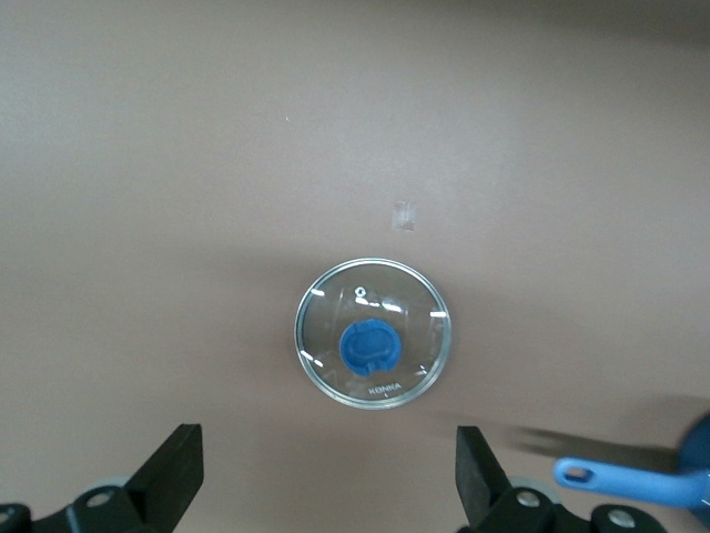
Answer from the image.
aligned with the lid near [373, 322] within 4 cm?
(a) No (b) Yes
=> b
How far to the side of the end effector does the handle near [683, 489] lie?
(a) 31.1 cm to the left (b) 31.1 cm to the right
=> b
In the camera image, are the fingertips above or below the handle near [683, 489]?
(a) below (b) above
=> b
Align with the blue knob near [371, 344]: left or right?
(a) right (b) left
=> a
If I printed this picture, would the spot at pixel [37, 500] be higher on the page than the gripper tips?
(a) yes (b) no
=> b
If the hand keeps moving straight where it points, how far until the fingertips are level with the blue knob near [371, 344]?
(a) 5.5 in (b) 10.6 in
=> b
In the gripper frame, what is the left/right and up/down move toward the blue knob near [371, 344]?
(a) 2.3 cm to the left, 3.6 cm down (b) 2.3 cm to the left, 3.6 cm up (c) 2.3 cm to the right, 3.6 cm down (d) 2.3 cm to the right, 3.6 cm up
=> c
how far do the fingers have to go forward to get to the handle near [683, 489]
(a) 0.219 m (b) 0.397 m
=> a
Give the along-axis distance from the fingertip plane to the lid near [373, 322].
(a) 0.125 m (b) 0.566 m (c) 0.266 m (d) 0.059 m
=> c
